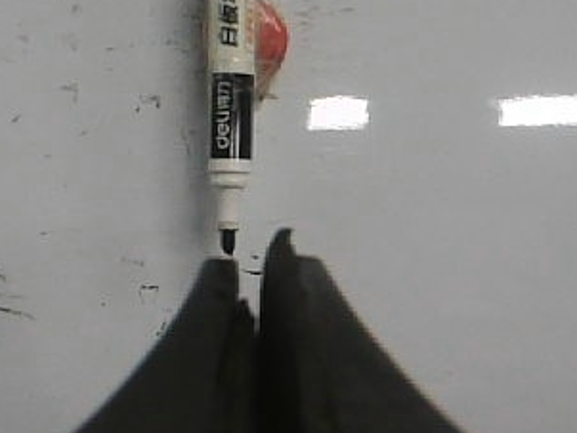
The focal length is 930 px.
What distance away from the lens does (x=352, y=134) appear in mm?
333

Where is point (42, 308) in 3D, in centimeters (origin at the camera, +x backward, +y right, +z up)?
(-32.6, -8.4, -3.1)

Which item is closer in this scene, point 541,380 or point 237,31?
point 237,31

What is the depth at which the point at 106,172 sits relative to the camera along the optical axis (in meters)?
0.328

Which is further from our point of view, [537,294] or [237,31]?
[537,294]

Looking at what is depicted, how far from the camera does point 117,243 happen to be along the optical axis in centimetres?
32.8

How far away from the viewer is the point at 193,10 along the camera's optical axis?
331 millimetres

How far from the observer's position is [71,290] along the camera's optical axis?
0.326m

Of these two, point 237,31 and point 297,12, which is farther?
point 297,12

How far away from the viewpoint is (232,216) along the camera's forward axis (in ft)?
1.012

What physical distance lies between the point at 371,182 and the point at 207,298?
22.3 centimetres

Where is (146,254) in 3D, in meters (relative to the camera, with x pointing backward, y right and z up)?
(-0.328, -0.049, -0.013)

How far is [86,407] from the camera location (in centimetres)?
32.3

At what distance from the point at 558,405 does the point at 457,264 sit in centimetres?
5.8

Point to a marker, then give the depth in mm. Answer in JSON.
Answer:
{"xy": [232, 21], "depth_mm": 297}

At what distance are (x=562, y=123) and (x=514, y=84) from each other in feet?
0.071

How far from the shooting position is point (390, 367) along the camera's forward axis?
0.098 meters
